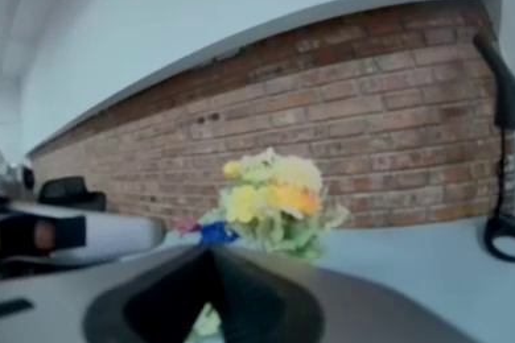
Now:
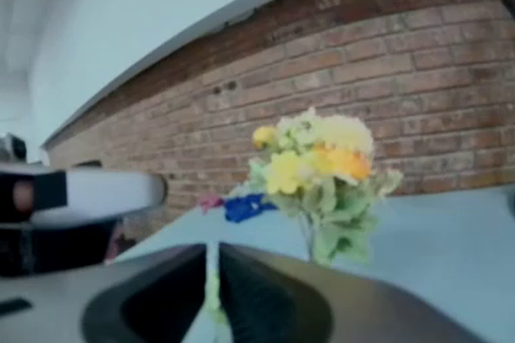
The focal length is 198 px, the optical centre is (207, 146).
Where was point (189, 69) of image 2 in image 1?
[177, 97]
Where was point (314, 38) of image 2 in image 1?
[293, 78]
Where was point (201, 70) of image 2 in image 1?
[187, 100]
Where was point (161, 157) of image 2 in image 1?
[144, 179]
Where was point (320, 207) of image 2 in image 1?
[271, 237]
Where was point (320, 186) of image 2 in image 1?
[271, 218]
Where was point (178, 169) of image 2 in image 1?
[160, 192]
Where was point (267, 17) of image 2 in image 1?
[251, 56]
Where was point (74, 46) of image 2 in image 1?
[70, 62]
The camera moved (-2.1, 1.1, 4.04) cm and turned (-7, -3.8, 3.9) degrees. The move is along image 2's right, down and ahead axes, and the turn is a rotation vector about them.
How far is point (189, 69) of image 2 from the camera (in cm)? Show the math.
In image 1: (177, 97)
Lens distortion: small
Without the rotation = (177, 97) rotated by (7, 3.8, -3.9) degrees = (185, 73)
Shift in x = 185 - 189 = -4 px, too small to triangulate
Depth by eye ≈ 83.4 cm
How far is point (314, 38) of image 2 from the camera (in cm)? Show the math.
In image 1: (293, 78)
Lens distortion: too large to triangulate
Depth by eye ≈ 52.0 cm
